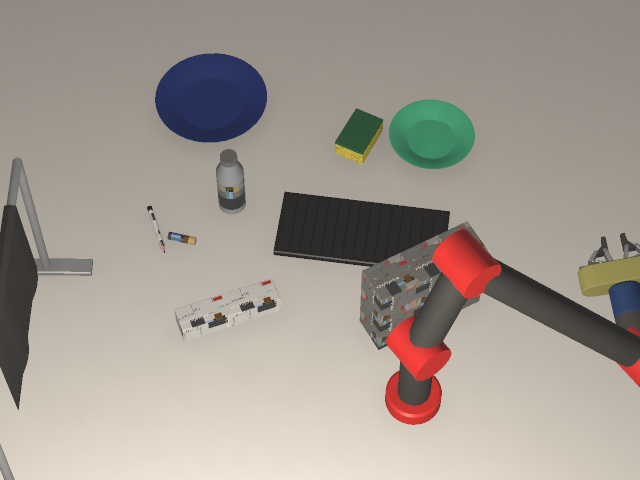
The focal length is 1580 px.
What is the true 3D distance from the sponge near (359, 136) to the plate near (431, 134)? Around 0.14 m.
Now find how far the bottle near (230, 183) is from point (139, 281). Around 0.23 m.
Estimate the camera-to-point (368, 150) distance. Around 2.91 m.
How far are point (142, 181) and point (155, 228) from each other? Around 0.11 m.
